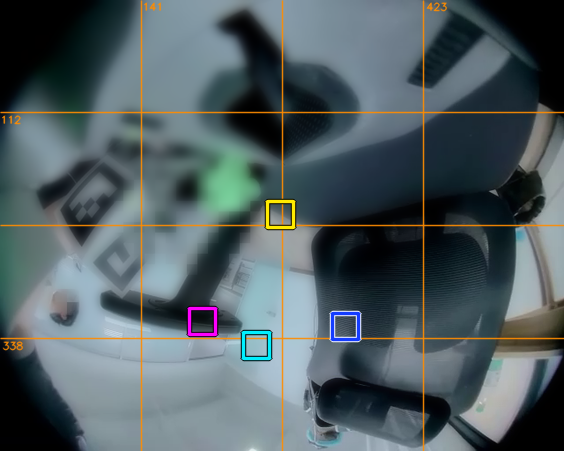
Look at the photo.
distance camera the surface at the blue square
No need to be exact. The camera is 272 mm from the surface at the blue square.
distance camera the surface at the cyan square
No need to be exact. 2094 mm from the camera.
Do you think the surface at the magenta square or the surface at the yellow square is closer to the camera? I'd say the surface at the magenta square.
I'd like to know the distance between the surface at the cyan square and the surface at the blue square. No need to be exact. My estimate is 2866 mm.
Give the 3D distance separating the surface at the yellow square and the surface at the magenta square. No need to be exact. roughly 270 mm
